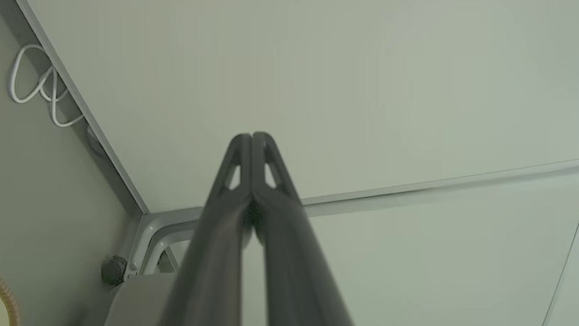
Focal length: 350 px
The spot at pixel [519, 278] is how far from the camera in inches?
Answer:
~44.4 inches
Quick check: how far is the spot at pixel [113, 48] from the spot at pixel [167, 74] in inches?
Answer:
~4.5 inches
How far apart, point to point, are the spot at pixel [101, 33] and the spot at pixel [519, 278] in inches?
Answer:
~51.8 inches
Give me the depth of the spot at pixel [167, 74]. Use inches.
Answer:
~26.3 inches
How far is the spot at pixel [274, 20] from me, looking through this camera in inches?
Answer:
~24.1 inches
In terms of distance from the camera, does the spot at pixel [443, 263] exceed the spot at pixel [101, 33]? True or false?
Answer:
True
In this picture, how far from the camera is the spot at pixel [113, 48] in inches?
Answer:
~24.7 inches
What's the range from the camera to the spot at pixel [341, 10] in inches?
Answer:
~24.0 inches
